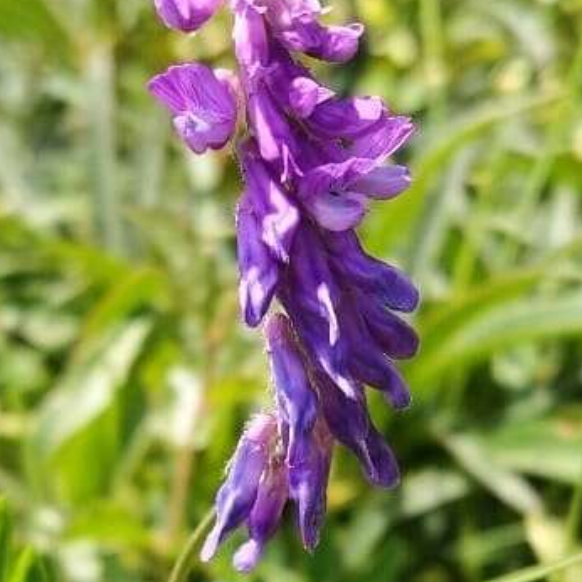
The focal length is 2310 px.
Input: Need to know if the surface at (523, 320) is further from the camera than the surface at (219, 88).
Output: Yes
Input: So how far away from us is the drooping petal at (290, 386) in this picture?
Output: 18.3 cm
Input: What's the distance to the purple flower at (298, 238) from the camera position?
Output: 18.2 cm
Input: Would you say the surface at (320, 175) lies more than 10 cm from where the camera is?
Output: Yes
